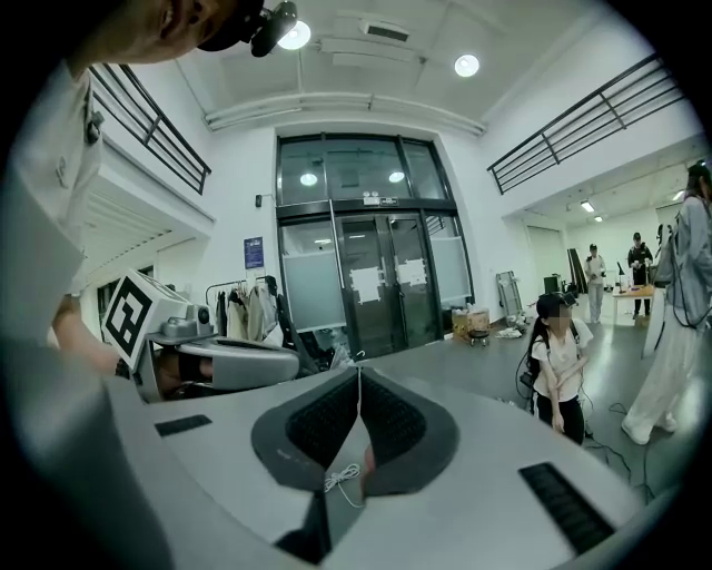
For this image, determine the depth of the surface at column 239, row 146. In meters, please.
2.15 m
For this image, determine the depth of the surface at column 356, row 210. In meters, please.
2.76 m
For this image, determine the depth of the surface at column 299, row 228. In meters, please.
2.62 m
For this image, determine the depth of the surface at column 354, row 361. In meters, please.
2.64 m
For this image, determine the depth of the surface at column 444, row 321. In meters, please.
3.03 m
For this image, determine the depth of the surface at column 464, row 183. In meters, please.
2.96 m
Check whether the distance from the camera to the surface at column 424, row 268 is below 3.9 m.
Yes
